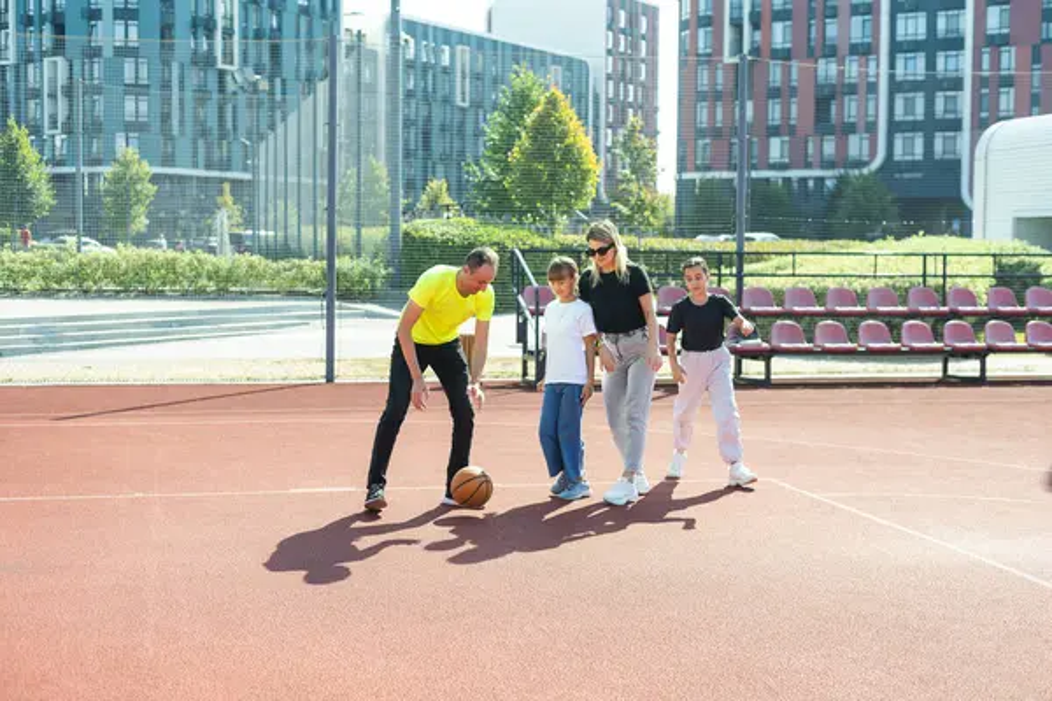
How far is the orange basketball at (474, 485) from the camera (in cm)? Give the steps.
Edge pixels: (449, 488), (493, 488)
True size ≈ 26.9 cm
Apparent size = 493 − 449 = 44 px
Focal length ≈ 1400 px
Depth = focal length × true size ÷ apparent size = 1400 × 26.9 ÷ 44 = 855.9 cm
